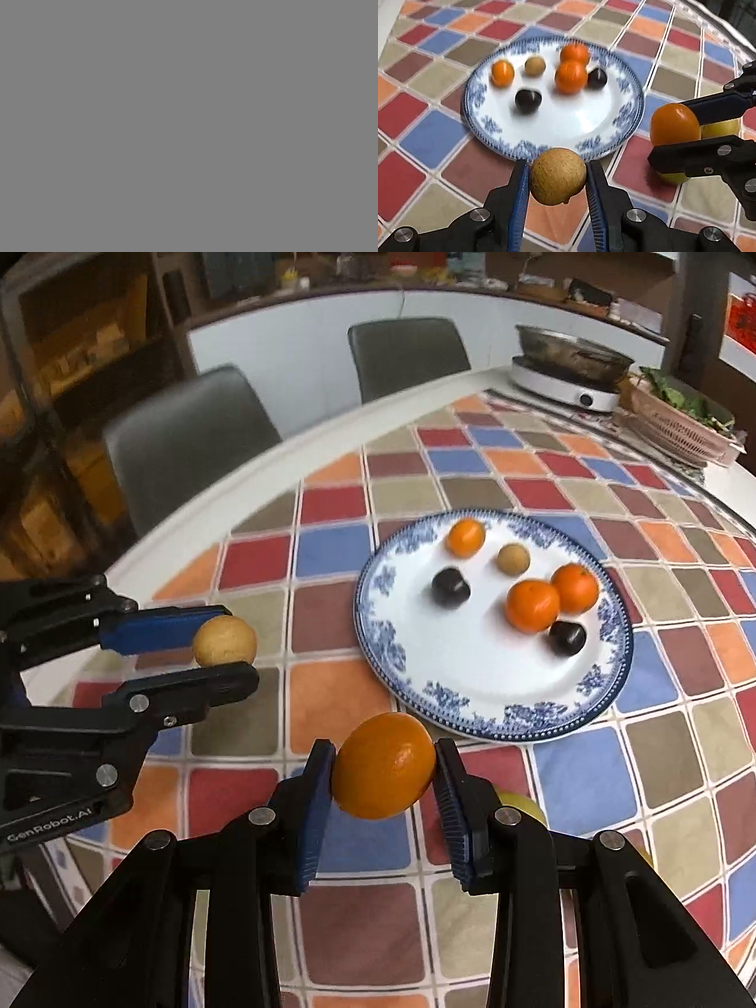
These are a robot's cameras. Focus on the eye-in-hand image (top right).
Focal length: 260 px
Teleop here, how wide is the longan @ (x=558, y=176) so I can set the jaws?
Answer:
About 2.5 cm, judging by the image.
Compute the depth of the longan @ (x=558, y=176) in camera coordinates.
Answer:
Approximately 10.6 cm.
